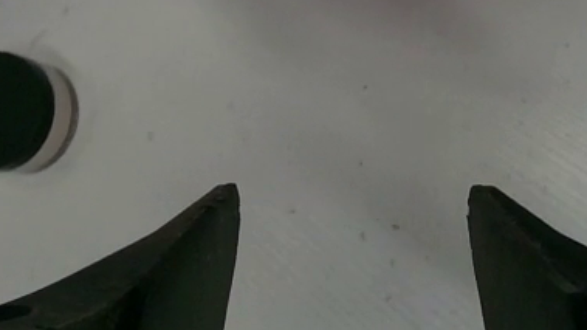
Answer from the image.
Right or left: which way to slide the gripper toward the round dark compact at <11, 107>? Left
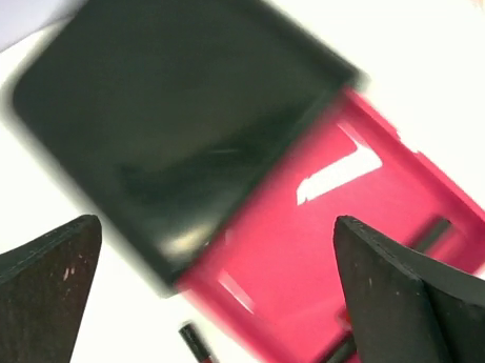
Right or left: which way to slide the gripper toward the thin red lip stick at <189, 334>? Left
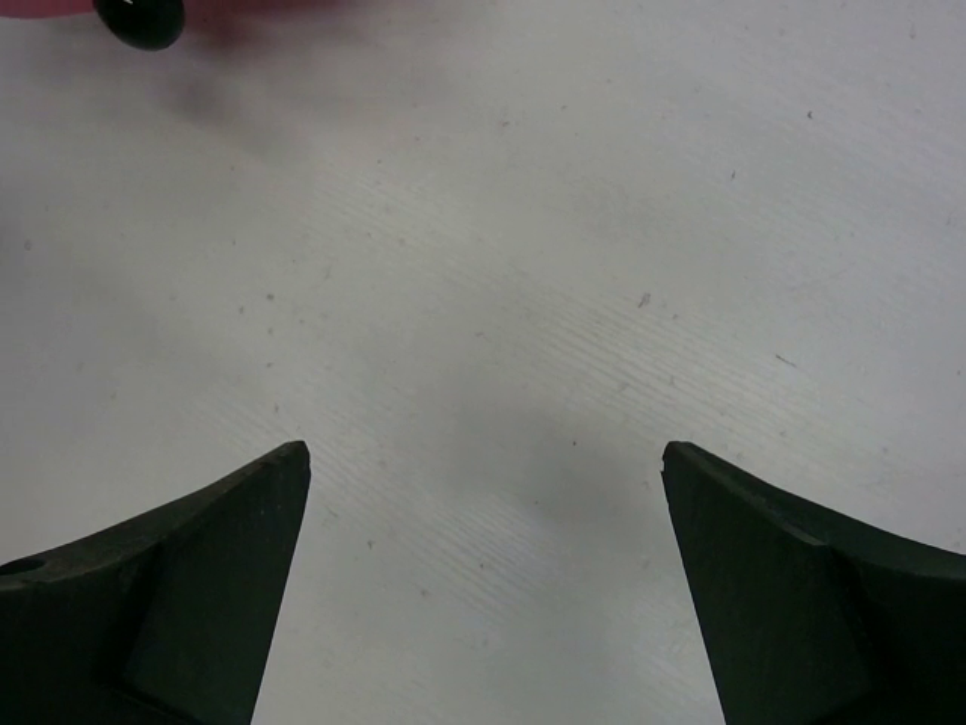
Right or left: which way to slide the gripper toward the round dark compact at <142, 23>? Left
